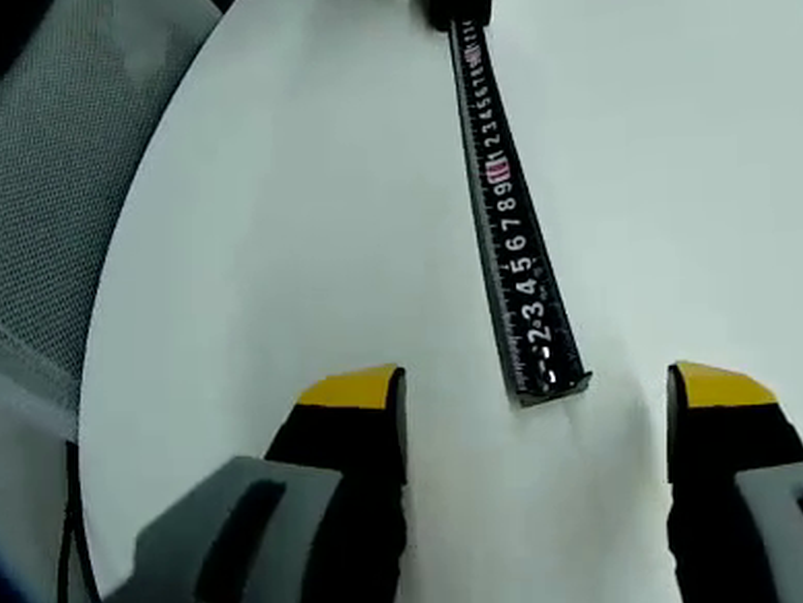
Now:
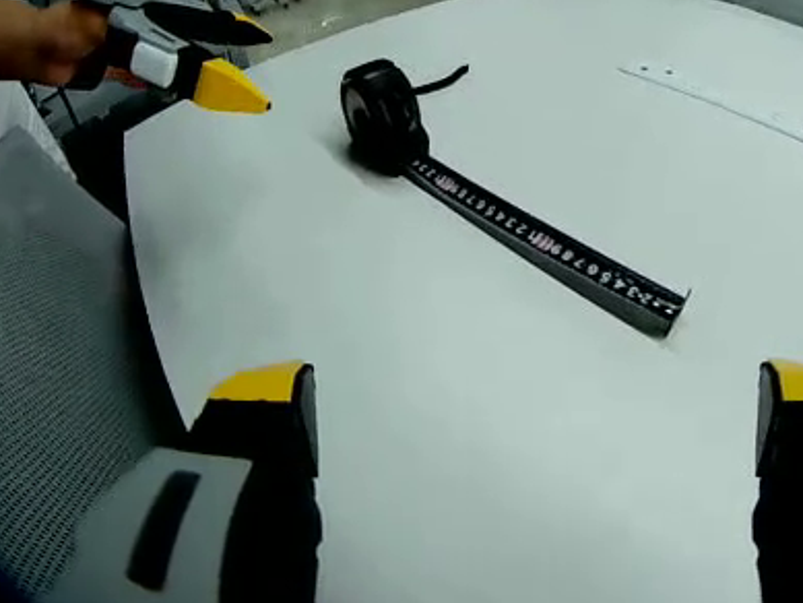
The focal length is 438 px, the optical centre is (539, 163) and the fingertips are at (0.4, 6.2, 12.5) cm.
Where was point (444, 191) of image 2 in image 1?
[464, 61]
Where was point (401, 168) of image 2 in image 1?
[449, 23]
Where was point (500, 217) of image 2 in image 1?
[485, 116]
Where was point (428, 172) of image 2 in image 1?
[468, 36]
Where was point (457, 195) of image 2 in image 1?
[471, 71]
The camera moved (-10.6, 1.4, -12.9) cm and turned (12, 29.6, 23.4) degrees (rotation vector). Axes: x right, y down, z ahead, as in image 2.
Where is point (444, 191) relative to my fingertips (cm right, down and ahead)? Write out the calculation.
In image 1: (464, 61)
Lens distortion: small
Corrected for the turn = (464, 61) rotated by (-12, -29.6, -23.4) degrees = (164, 242)
Parallax in x = 164 - 444 = -280 px
Pixels from centre = 164 - 539 = -375 px
Depth = (focal length * move right - pixels from centre * move ahead) / parallax = (438 * (-10.6) - (-375) * (-12.9)) / (-280) = (-4642.8 - 4837.5) / (-280) = -9480.3 / (-280) = 33.9 cm
Right of the camera: about -7.5 cm
Down from the camera: about 2.2 cm
Offset = (right, down, depth) - fingertips = (-7.5, 2.2, 33.9) - (0.4, 6.2, 12.5) = (-7.9, -4.0, 21.4) cm
If I closed now, would that point be between the fingertips? no
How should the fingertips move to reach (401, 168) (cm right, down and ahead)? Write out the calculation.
In image 1: (449, 23)
Lens distortion: small
Corrected for the turn = (449, 23) rotated by (-12, -29.6, -23.4) degrees = (123, 205)
Parallax in x = 123 - 401 = -278 px
Pixels from centre = 123 - 539 = -416 px
Depth = (focal length * move right - pixels from centre * move ahead) / parallax = (438 * (-10.6) - (-416) * (-12.9)) / (-278) = (-4642.8 - 5366.4) / (-278) = -10009.2 / (-278) = 36.0 cm
Right of the camera: about -11.8 cm
Down from the camera: about 0.4 cm
Offset = (right, down, depth) - fingertips = (-11.8, 0.4, 36.0) - (0.4, 6.2, 12.5) = (-12.2, -5.8, 23.5) cm
If I closed now, would that point be between the fingertips? no
